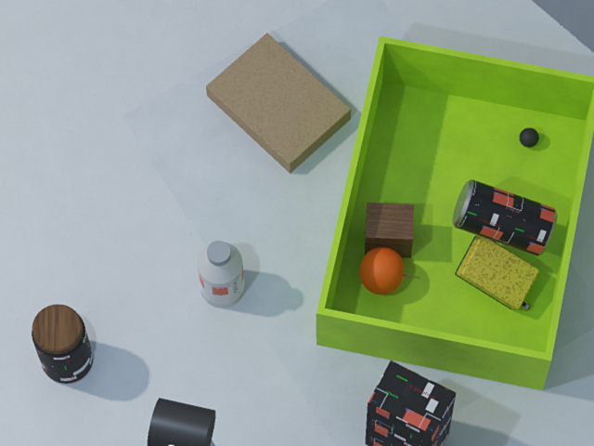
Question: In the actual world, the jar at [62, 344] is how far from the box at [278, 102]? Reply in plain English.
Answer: 0.47 m or so.

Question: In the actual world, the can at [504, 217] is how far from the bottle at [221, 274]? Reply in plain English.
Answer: 0.37 m or so.

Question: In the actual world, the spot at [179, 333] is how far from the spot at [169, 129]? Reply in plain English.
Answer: 0.29 m or so.

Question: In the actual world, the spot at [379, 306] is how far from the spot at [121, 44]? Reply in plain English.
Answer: 0.52 m or so.

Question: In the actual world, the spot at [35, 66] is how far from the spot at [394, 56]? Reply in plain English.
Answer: 0.50 m or so.

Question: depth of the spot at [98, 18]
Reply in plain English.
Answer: 3.12 m, roughly.

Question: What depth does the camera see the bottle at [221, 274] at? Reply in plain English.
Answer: About 2.86 m.

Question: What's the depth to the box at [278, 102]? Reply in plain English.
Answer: Roughly 3.03 m.

